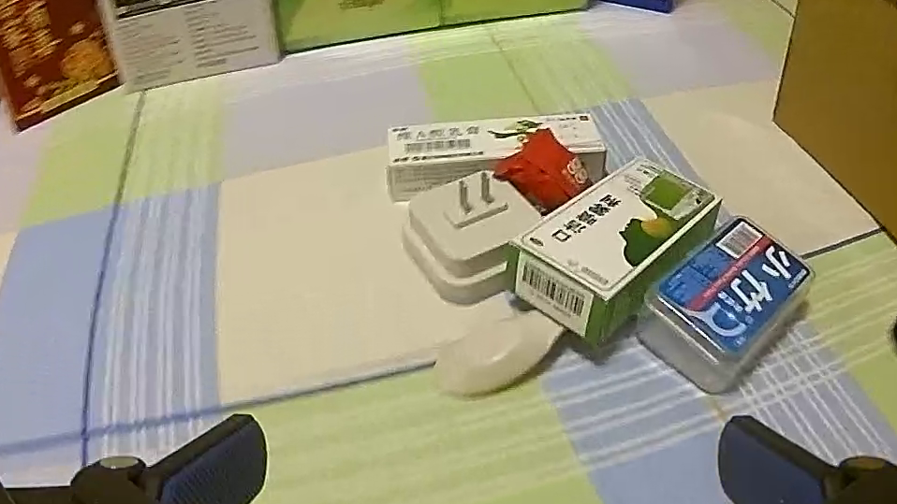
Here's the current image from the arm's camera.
If this photo were cut into a left photo and a right photo, which one, right or left, would the red card @ (x=40, y=9) mostly fit into? left
If the frame stays fixed, which way must the picture move to put the red card @ (x=40, y=9) in the centre, left or right? right
If objects were handed over in order from the top of the image to the bottom, which of the red card @ (x=40, y=9) or the white plug adapter would be handed over first? the red card
